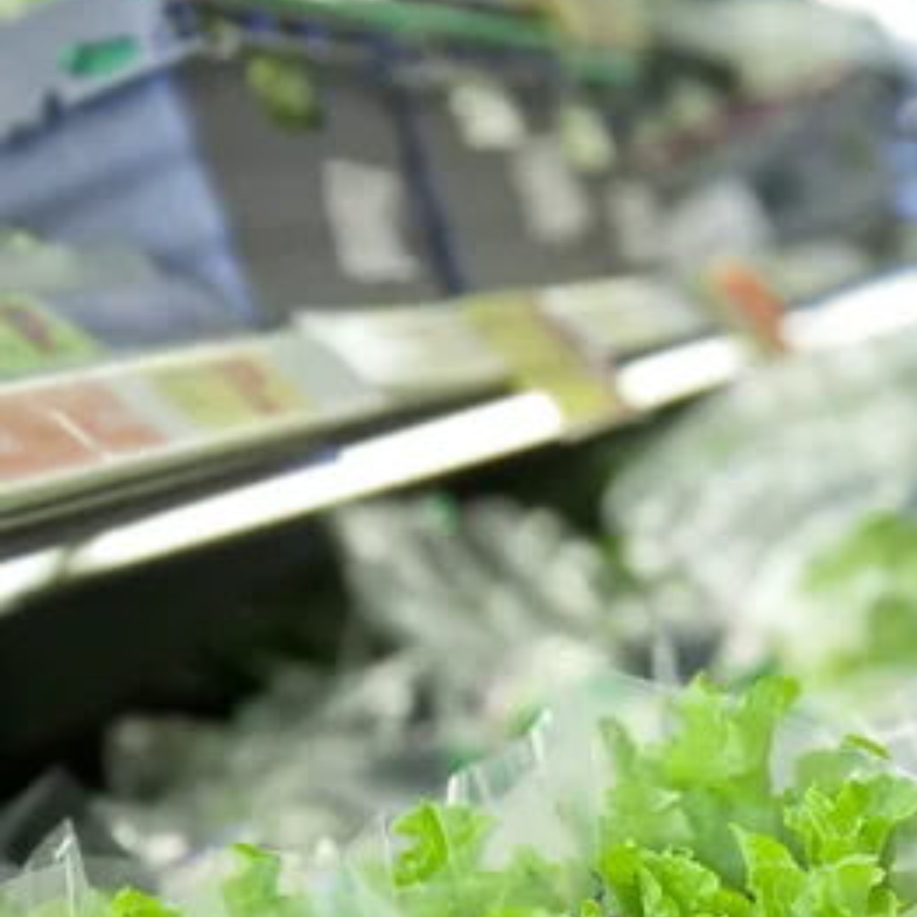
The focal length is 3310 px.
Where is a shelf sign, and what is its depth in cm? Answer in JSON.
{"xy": [547, 358], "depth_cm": 130.8}
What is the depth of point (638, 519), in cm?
160.7
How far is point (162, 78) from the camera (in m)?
1.22
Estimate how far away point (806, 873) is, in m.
0.91
